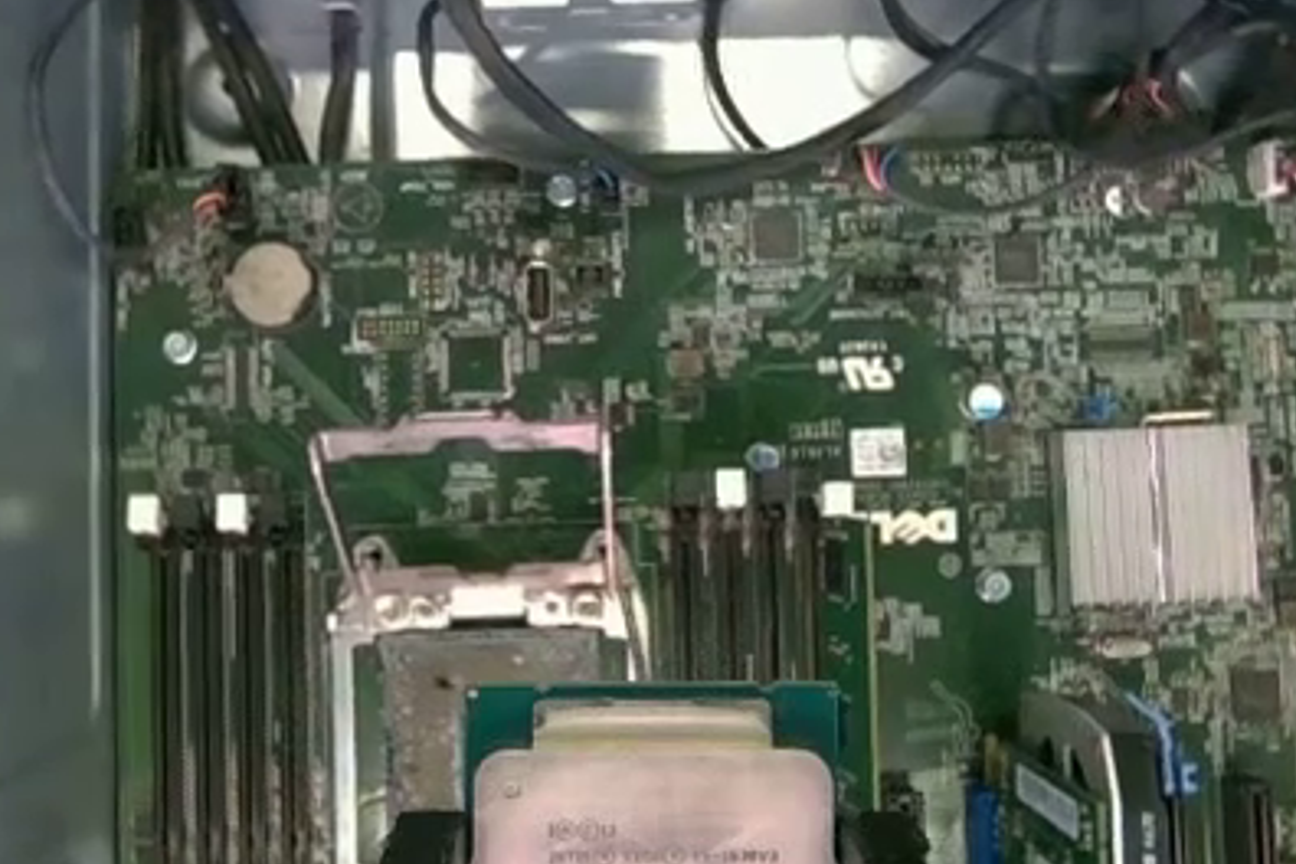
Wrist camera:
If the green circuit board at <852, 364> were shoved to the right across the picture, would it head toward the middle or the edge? the edge
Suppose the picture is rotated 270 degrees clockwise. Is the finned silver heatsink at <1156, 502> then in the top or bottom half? top
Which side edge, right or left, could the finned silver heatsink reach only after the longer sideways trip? left
